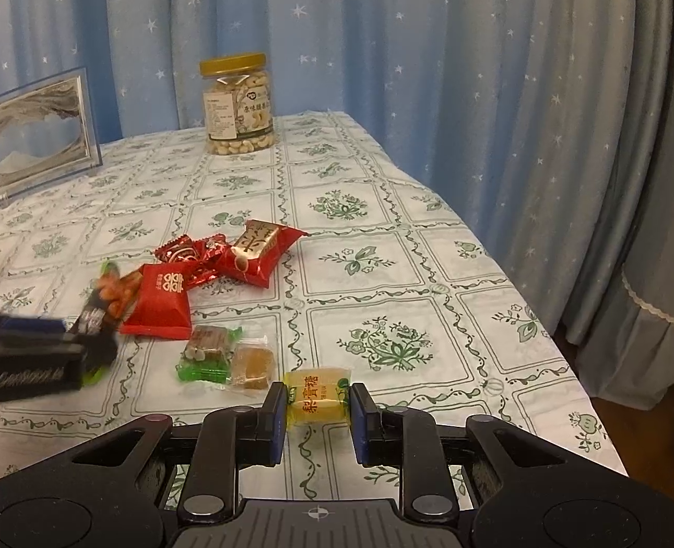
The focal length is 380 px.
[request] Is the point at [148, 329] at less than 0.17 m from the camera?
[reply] no
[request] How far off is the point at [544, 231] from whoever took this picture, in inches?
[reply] 42.7 in
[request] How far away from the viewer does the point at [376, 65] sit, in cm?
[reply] 77.8 cm
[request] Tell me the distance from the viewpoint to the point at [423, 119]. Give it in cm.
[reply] 86.0 cm
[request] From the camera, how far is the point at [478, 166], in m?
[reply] 0.836 m
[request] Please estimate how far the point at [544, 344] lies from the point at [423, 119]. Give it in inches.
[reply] 30.1 in
